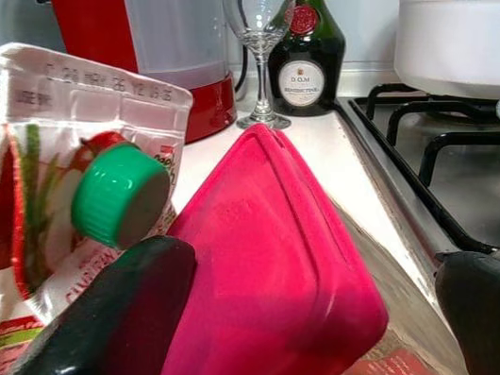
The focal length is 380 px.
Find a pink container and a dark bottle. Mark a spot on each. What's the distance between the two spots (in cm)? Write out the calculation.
Pink container: at (283, 311), depth ≈ 7.8 cm
Dark bottle: at (305, 61), depth ≈ 44.9 cm
Offset across the image ≈ 20.7 cm
Depth offset = 44.9 − 7.8 = 37.1 cm
Distance = √(offset across the image² + depth offset²) = √(20.7² + 37.1²) = 42.5 cm
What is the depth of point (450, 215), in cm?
21.8
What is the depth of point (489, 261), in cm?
8.4
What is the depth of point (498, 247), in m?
0.187
